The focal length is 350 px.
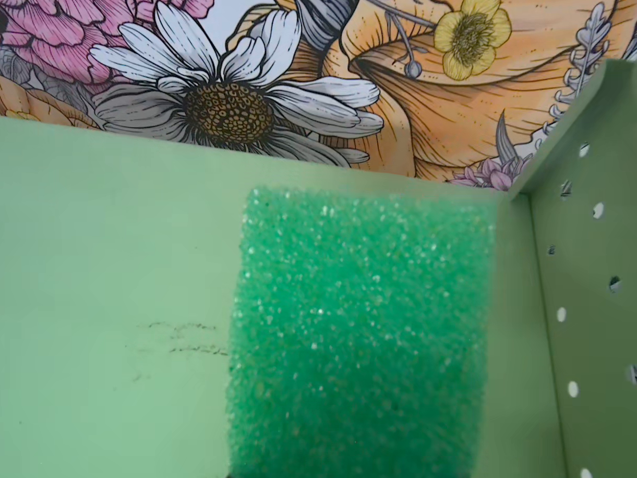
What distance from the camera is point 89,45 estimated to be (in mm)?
391

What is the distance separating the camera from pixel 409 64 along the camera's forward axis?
331 mm

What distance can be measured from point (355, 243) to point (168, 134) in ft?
1.443

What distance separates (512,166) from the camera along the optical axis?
0.397 metres

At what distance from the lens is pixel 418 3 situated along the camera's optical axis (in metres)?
0.292

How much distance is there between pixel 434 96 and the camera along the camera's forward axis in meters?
0.349

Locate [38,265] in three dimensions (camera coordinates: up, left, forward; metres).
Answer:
(-0.012, 0.119, 0.161)

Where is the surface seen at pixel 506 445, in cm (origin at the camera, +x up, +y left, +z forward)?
(-7.7, -7.5, 12.6)

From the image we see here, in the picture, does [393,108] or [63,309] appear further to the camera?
[393,108]

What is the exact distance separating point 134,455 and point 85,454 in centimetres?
1.7

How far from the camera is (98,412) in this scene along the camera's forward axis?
0.431 feet

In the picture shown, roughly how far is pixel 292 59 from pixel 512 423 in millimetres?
332

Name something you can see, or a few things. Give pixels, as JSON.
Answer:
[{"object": "green-topped sponge", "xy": [358, 361]}]

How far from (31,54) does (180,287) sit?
40.1 cm

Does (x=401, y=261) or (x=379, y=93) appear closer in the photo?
(x=401, y=261)

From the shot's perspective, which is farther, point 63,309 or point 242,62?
point 242,62

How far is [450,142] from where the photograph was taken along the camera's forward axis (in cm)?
38.8

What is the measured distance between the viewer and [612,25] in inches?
10.68
